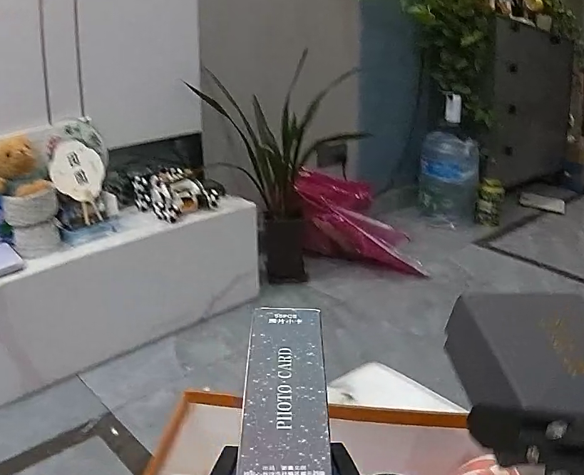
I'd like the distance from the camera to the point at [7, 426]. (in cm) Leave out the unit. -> 104.8
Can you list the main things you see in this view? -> Photo card box, open container, potted plant, water bottle, teddy bear, dark cabinet
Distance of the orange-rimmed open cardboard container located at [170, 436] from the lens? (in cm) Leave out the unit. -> 32.1
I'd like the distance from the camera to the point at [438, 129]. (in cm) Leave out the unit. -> 240.8
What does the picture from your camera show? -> A slim grey speckled box is held upright over an open orange-rimmed container, in a room with a grey tiled floor, a potted plant, a white ledge and a large water bottle.
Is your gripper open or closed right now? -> Closed on a box
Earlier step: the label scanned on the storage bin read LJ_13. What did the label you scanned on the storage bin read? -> LJ_13
